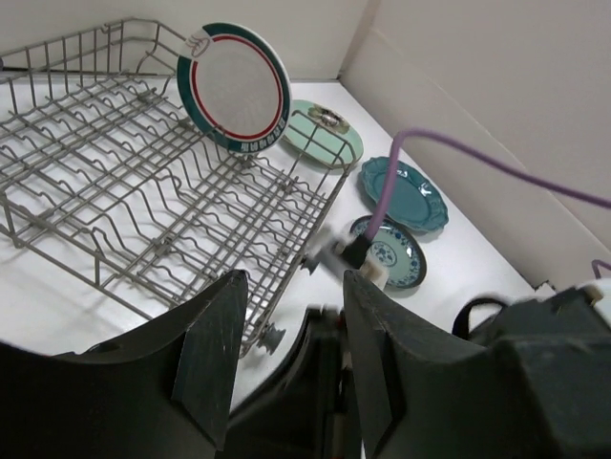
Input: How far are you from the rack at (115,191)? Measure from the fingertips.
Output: About 438 millimeters.
